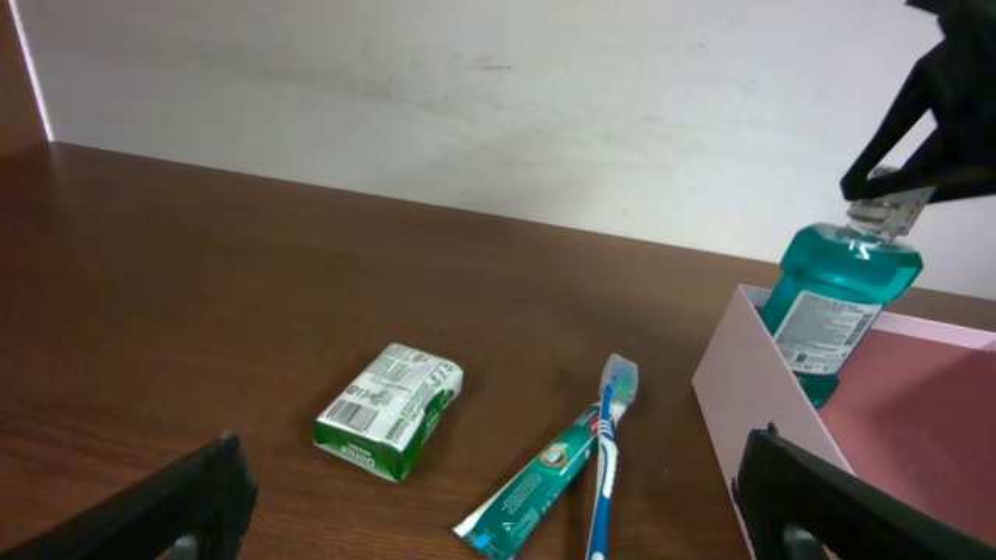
Turning the picture a quarter turn clockwise, is the bottle near <848, 269> then below or above the toothpaste tube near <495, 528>?
Options: below | above
below
If you index the photo as a matrix with rows counted from the top, does the bottle near <848, 269> sit in a later row than the toothpaste tube?
Options: yes | no
no
Sweeping the bottle near <848, 269> closer to the toothpaste tube: fingers go on which side of the bottle near <848, 269>, right or left, in the camera view?
Options: right | left
right
